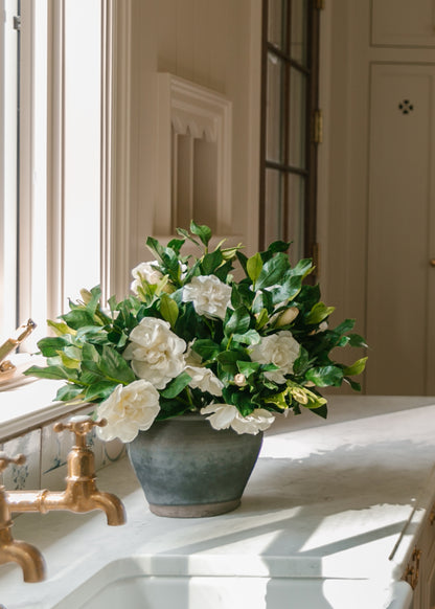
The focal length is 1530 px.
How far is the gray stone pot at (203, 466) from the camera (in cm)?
230.1
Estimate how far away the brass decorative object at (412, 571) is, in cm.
223.2
